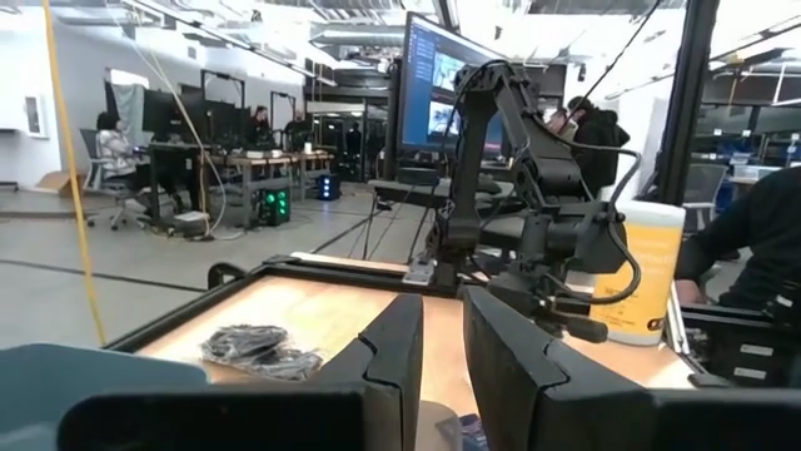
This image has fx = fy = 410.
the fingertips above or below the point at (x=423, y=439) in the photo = above
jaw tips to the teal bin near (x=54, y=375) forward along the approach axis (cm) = 19.5
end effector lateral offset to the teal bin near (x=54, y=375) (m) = 0.323 to the left
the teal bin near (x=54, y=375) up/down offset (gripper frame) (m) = 0.189 down
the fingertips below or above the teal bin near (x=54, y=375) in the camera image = above
